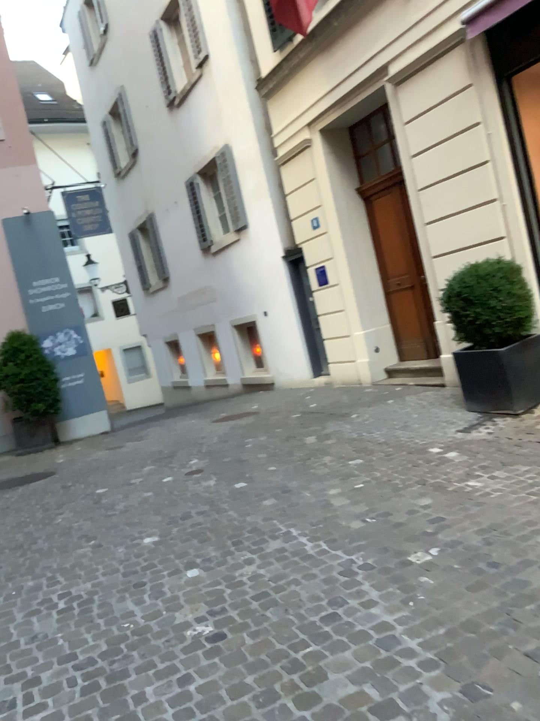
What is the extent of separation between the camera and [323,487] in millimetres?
4375

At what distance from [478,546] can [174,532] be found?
1897 mm

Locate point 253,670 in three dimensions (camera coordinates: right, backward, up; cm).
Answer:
(-6, -225, -118)

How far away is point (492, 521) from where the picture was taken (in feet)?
10.7

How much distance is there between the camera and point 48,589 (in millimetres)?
3352

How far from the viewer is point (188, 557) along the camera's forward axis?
3430mm

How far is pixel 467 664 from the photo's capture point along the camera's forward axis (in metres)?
2.09

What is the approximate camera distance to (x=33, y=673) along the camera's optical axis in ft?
8.18

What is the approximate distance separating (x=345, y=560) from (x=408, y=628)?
28.3 inches

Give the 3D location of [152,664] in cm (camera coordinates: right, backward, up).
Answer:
(-47, -242, -125)

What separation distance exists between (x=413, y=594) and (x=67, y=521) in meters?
3.00

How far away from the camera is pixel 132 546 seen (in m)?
3.79

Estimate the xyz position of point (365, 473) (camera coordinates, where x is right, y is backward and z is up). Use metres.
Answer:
(0.73, -4.54, -0.91)

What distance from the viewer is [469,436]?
4965 millimetres

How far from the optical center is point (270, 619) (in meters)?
2.59
